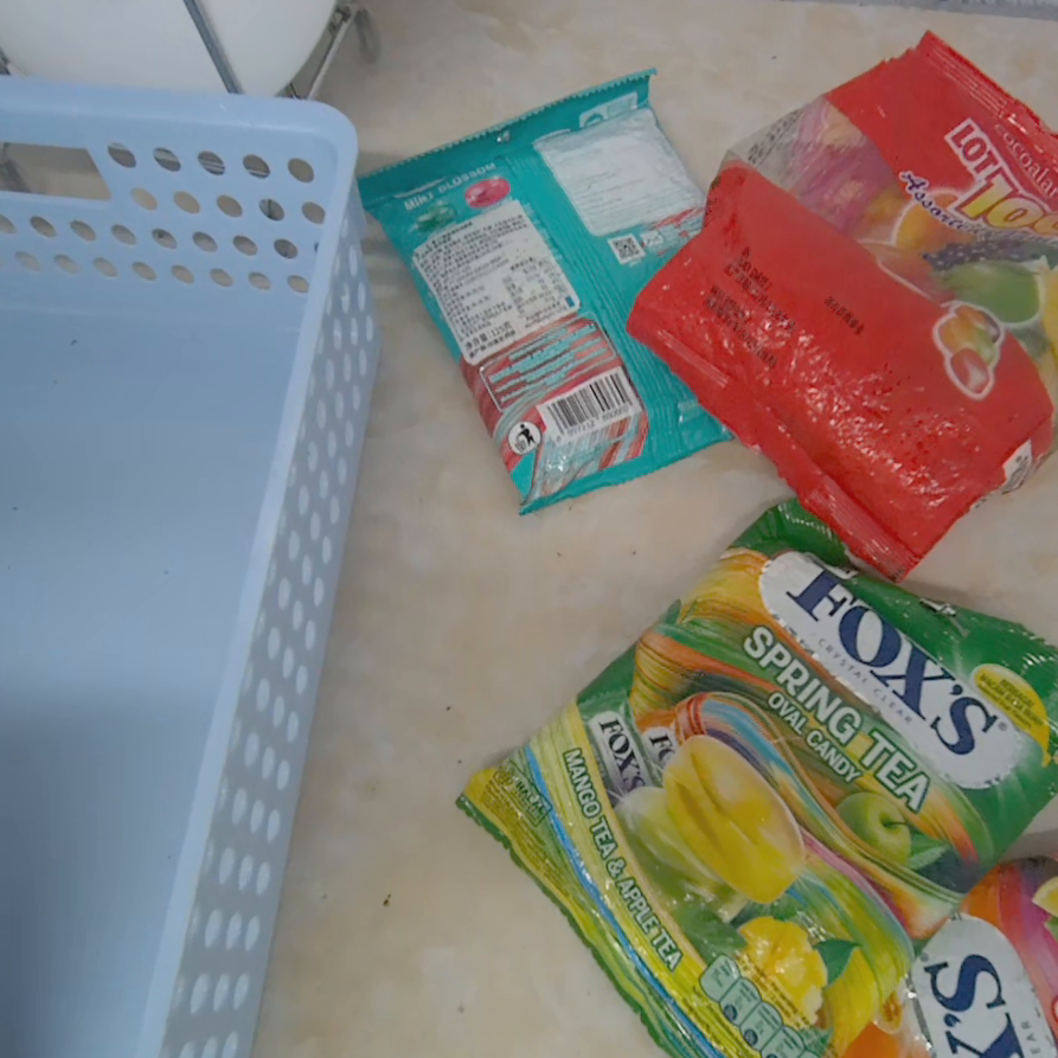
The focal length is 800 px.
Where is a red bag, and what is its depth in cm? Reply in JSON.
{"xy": [897, 314], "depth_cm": 25.2}
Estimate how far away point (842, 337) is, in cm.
25.3
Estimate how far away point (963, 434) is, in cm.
25.1
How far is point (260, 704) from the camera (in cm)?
20.6
